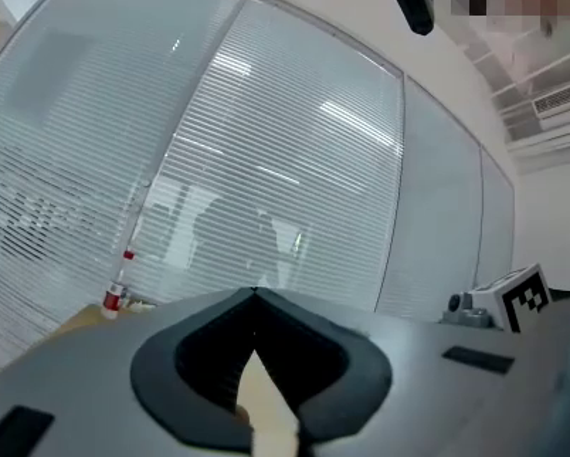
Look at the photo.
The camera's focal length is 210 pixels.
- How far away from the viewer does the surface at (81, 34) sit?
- I'd estimate 0.428 m.
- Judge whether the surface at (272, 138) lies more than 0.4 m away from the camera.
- Yes.
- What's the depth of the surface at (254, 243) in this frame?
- Around 0.775 m.
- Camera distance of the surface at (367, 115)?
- Approximately 0.965 m.
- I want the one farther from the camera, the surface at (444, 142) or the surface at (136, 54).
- The surface at (444, 142), by depth.
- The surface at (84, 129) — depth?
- Somewhere near 0.509 m.
